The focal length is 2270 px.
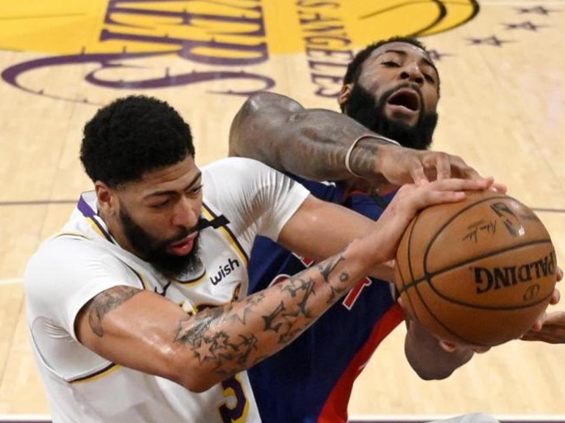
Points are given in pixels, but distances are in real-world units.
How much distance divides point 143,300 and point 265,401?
1527 millimetres

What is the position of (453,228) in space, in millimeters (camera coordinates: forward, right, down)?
(5609, 421, 42)

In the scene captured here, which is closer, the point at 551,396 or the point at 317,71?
the point at 551,396

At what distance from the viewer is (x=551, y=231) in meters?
13.5

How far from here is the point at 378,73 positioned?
311 inches

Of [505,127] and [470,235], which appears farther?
[505,127]

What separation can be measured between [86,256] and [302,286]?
0.71 metres

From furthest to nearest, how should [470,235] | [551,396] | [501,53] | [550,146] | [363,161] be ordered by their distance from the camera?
[501,53] > [550,146] > [551,396] > [363,161] > [470,235]

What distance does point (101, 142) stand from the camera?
20.2 ft

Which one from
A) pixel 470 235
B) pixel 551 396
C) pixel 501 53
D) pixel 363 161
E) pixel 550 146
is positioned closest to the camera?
pixel 470 235

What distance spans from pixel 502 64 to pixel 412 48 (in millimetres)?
11456

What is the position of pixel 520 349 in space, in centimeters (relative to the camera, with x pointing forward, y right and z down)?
(1163, 122, 71)

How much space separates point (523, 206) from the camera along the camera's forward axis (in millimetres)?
5916

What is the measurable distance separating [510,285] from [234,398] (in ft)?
4.77

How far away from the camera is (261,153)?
750 centimetres

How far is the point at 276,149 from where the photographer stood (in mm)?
7380

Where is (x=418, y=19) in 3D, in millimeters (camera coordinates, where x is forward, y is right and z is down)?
(21010, 1252, -1774)

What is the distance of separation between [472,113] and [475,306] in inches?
463

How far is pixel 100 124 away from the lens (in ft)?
20.4

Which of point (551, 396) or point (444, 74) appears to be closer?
point (551, 396)

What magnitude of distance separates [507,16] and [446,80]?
3349mm

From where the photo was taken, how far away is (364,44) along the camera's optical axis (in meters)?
19.3

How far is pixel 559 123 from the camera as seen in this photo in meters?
17.0
